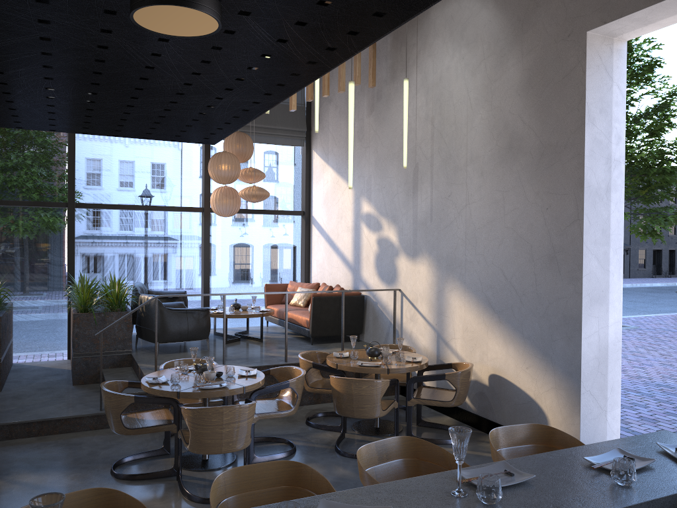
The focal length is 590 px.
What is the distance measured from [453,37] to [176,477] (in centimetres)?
542

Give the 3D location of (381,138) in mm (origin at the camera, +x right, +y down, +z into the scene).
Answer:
(601, -1626, 8265)

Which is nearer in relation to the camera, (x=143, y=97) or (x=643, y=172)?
(x=143, y=97)

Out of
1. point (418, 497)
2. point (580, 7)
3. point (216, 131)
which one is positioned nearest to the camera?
point (216, 131)

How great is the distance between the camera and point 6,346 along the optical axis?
759cm

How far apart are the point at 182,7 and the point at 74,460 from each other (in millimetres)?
5485

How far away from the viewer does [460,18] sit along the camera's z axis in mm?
6623

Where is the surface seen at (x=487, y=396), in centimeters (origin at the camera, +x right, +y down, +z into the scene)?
(157, 150, 619)

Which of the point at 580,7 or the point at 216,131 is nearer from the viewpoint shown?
the point at 216,131

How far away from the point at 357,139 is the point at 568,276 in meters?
4.56

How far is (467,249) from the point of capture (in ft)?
21.3

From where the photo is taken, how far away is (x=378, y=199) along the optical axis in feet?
27.3

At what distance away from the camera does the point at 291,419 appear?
659cm

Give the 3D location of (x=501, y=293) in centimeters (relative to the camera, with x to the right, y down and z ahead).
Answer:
(167, 40, 599)

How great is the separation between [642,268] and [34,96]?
43716 millimetres

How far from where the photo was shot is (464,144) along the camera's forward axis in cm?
655

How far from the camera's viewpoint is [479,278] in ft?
20.7

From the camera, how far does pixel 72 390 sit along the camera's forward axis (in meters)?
7.08

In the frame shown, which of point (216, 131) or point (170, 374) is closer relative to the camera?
point (216, 131)

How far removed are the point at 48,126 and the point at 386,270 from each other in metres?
6.62

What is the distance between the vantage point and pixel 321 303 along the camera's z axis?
8.29 meters

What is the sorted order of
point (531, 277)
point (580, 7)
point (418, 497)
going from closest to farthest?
point (418, 497) < point (580, 7) < point (531, 277)

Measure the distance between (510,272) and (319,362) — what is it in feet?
7.82
